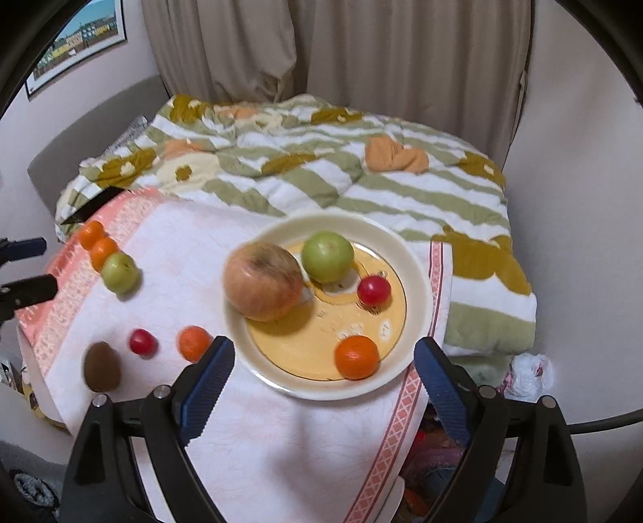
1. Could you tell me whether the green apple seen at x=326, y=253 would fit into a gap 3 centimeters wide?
no
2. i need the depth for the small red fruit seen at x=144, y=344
around 20.2 centimeters
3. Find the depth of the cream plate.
around 27.5 centimeters
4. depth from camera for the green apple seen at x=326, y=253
around 22.4 centimeters
